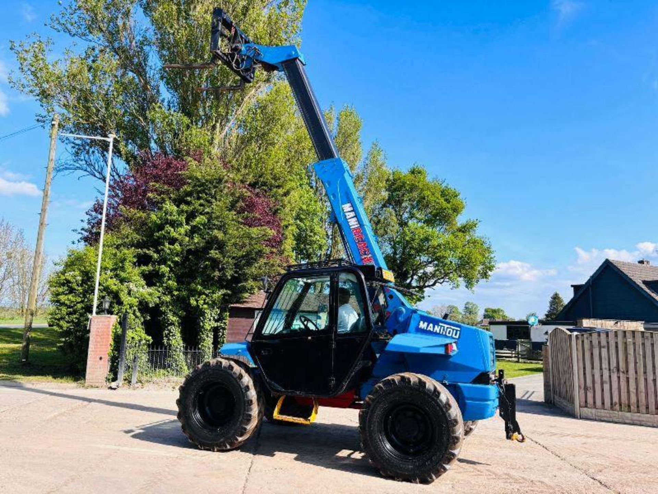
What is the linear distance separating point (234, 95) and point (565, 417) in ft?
56.9

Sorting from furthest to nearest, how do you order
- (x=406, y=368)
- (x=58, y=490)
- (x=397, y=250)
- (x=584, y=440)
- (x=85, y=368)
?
(x=397, y=250) > (x=85, y=368) > (x=584, y=440) > (x=406, y=368) > (x=58, y=490)

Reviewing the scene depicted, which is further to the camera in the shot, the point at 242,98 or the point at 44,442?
the point at 242,98

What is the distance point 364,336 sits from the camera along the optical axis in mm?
5742

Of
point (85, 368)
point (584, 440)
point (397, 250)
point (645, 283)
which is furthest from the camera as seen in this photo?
point (397, 250)

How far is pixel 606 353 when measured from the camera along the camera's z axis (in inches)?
369

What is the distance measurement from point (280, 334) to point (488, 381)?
8.68 feet

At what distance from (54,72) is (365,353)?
19.3 meters

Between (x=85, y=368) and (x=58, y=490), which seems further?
(x=85, y=368)

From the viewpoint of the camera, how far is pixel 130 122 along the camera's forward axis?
67.7 ft

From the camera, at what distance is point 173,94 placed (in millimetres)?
20906

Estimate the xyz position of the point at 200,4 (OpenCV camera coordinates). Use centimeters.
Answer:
(-551, -1043, 2050)

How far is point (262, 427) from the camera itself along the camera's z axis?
25.3ft

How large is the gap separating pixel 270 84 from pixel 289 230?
6.73 metres

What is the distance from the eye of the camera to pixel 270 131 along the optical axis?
841 inches

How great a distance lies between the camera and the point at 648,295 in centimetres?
2970

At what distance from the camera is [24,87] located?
19.1 metres

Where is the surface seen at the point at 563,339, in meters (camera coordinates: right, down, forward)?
(5.15, 2.02, 10.45)

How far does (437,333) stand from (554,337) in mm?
6699

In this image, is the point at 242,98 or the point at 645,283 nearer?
the point at 242,98

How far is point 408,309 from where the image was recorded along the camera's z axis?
249 inches

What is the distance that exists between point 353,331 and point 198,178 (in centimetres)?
1132

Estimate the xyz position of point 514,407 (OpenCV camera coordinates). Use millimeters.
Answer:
(2258, 1958, 5809)
